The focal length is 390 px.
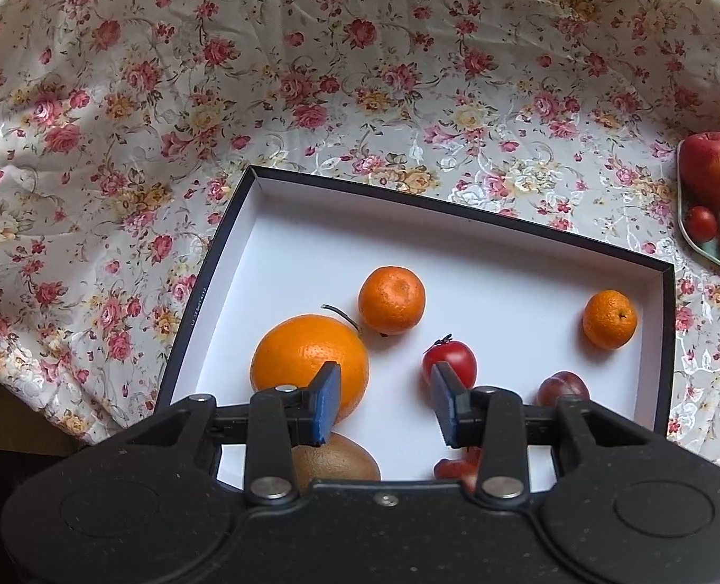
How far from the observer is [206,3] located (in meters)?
0.225

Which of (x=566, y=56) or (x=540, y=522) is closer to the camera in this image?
(x=540, y=522)

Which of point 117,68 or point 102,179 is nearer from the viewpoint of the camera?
point 117,68

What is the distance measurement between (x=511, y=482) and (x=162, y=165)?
1.095 feet

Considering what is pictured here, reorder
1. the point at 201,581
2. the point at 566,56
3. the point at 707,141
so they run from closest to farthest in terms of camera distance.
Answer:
the point at 201,581, the point at 707,141, the point at 566,56

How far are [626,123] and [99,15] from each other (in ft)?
1.563

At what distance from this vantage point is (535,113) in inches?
12.45

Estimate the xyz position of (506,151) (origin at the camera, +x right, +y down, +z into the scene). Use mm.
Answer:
(125, -122, 308)

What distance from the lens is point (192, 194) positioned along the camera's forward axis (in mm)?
320

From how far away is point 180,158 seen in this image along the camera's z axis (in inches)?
11.86

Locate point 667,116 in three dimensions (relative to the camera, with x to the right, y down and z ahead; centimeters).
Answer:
(31.7, -18.2, 28.6)

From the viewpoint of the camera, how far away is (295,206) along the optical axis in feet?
0.966

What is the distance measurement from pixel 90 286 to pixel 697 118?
61.4cm

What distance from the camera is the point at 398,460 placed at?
0.760ft

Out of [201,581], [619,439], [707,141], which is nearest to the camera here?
[201,581]

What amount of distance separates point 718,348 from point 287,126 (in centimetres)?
42.7

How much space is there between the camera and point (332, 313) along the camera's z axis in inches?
10.54

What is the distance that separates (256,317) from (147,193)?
0.158 metres

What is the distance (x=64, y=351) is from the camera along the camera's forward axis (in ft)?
0.942

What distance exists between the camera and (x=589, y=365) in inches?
9.35

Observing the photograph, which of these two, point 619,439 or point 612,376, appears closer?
point 619,439

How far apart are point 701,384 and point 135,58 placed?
52.4cm

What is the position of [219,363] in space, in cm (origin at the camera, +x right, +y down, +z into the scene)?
(-10.0, 5.0, 26.3)
